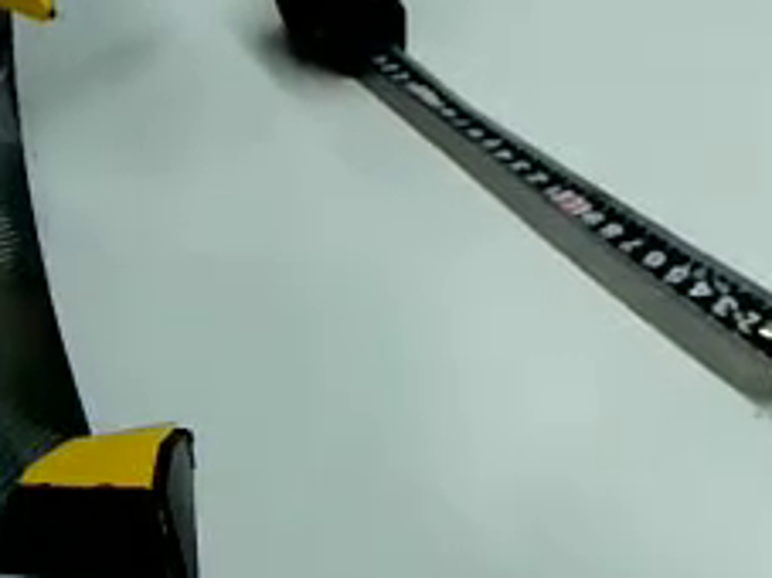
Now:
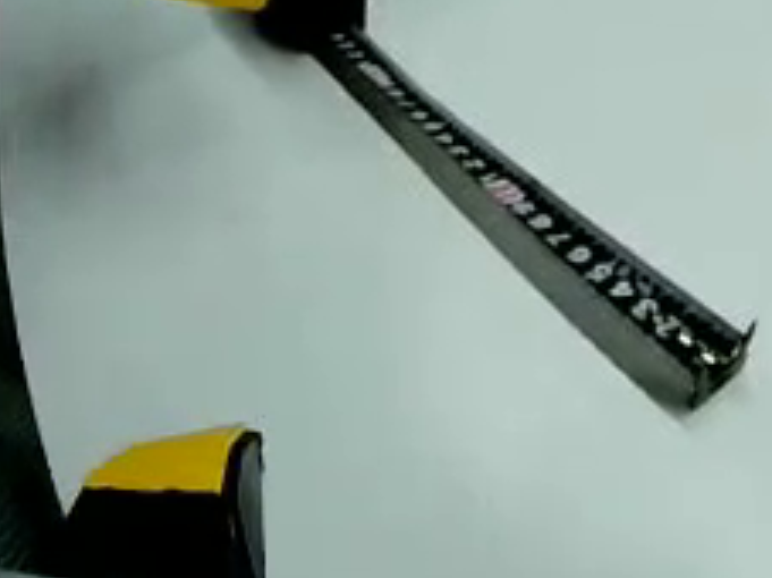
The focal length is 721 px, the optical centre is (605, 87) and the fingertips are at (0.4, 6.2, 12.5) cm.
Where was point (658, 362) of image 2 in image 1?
[742, 355]
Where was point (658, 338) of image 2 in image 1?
[741, 333]
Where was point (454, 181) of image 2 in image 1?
[515, 194]
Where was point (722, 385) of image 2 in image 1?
out of view
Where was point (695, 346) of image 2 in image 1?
out of view
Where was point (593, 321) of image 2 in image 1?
[672, 320]
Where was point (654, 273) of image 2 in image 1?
[731, 272]
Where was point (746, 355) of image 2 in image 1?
out of view
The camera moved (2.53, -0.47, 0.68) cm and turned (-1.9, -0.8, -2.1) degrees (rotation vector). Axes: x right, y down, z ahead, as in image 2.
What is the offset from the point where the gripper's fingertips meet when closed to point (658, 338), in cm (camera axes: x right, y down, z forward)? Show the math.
In image 1: (741, 333)
Lens distortion: small
Without the rotation = (741, 333) rotated by (1.9, 0.8, 2.1) degrees = (741, 312)
Shift in x = 741 - 658 = 83 px
Pixels from centre = 741 - 605 = 136 px
Depth = (focal length * move right - pixels from centre * move ahead) / shift = (721 * 2.53 - 136 * 0.68) / 83 = (1824.13 - 92.48) / 83 = 1731.65 / 83 = 20.9 cm
Right of the camera ~ 1.6 cm
Down from the camera ~ 7.6 cm
Offset = (right, down, depth) - fingertips = (1.6, 7.6, 20.9) - (0.4, 6.2, 12.5) = (1.2, 1.4, 8.4) cm
If I closed now, would that point be between the fingertips? no
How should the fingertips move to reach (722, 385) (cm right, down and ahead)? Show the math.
In image 1: out of view, so can't triangulate
Depth ~ 20.0 cm
Right of the camera ~ 3.5 cm
Down from the camera ~ 8.9 cm
Offset = (right, down, depth) - fingertips = (3.5, 8.9, 20.0) - (0.4, 6.2, 12.5) = (3.1, 2.7, 7.5) cm
If I closed now, would that point be between the fingertips? no
